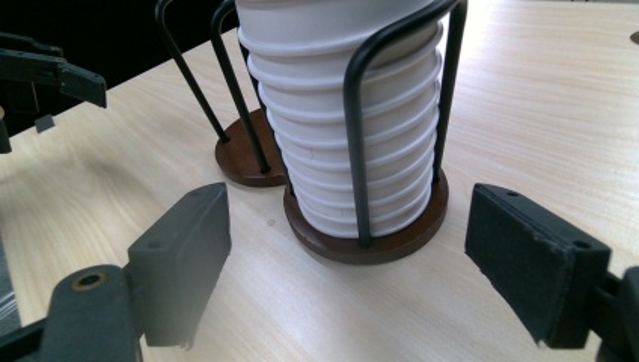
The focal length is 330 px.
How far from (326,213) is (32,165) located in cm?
36.2

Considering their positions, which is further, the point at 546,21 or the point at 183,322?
the point at 546,21

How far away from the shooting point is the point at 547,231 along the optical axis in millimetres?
69

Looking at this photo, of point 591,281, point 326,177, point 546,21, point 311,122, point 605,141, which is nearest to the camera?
point 591,281

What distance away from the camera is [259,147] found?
0.761 ft

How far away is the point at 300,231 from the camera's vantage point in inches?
7.84

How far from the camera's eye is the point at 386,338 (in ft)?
0.510

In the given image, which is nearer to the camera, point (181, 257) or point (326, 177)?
point (181, 257)

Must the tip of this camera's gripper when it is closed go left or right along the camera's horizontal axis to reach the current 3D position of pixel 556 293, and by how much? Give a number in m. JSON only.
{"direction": "right", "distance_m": 0.039}

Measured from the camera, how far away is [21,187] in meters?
0.321

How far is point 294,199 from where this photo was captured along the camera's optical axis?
21.9cm

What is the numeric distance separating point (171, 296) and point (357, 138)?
0.086m

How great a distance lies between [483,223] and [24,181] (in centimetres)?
42.0

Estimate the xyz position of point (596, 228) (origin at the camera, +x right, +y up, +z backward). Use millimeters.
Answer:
(149, -25, -174)

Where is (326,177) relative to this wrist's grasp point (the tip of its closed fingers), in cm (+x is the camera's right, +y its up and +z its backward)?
(-0.5, 1.0, -4.4)

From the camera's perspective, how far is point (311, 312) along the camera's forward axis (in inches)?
6.76

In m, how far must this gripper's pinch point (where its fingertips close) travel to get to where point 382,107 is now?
0.043

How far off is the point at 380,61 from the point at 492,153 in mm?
154

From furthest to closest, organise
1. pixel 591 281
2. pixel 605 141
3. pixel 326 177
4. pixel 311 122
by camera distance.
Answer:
1. pixel 605 141
2. pixel 326 177
3. pixel 311 122
4. pixel 591 281

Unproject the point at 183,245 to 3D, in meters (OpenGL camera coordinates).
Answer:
(-0.028, -0.013, -0.069)

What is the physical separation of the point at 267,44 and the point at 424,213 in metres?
0.127

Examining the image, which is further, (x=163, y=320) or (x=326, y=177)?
(x=326, y=177)

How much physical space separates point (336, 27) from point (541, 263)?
0.088m

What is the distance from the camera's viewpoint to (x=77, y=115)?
430mm

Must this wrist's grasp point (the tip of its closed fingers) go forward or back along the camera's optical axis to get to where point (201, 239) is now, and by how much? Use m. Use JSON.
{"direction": "back", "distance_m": 0.035}

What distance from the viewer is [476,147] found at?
237mm

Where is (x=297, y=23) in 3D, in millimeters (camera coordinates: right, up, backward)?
(-7, 53, -108)
